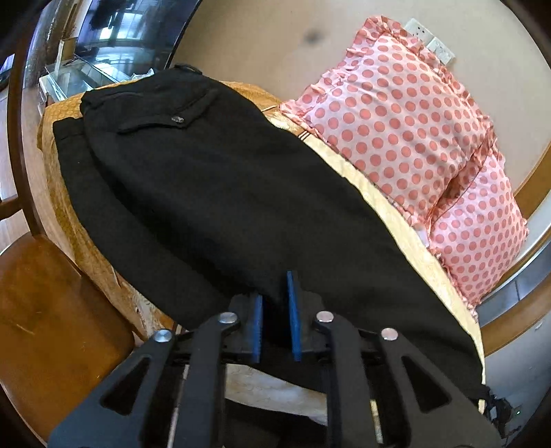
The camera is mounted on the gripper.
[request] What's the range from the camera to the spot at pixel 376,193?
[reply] 44.5 cm
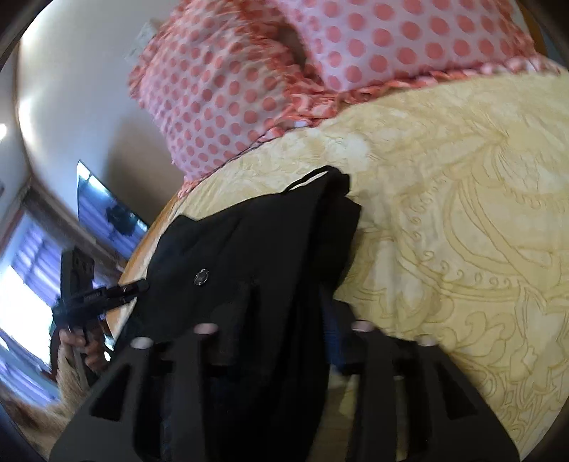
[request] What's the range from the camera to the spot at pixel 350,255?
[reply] 13.4 cm
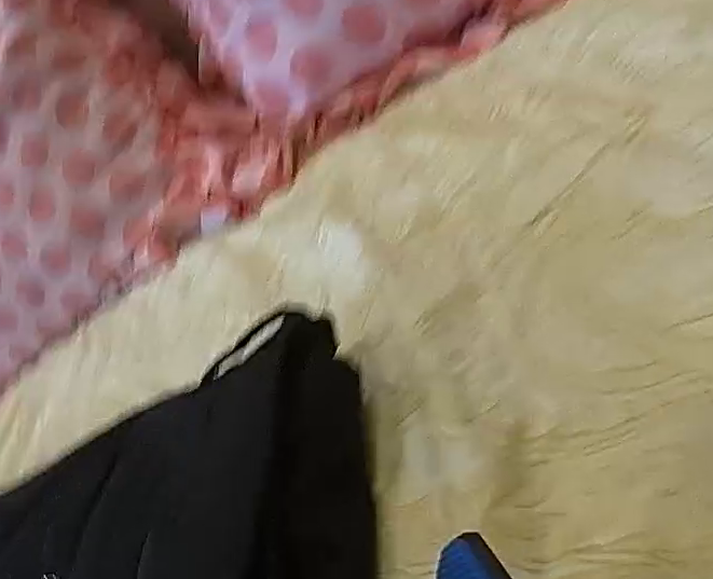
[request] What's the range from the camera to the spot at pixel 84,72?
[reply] 46.1 cm
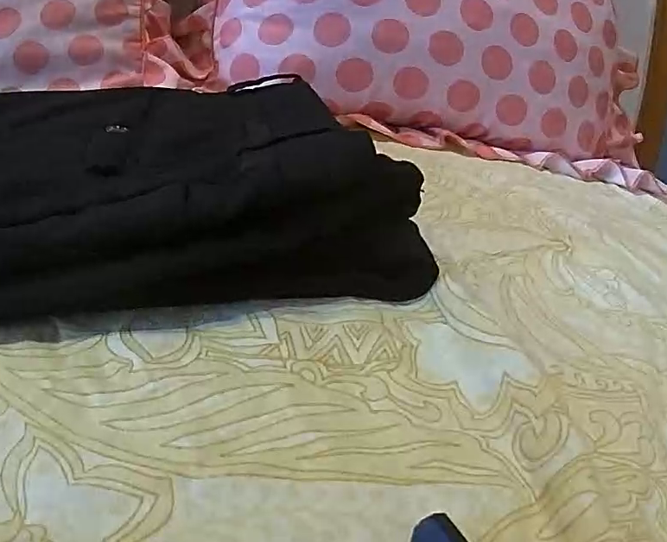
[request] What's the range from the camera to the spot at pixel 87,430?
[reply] 12.0 cm
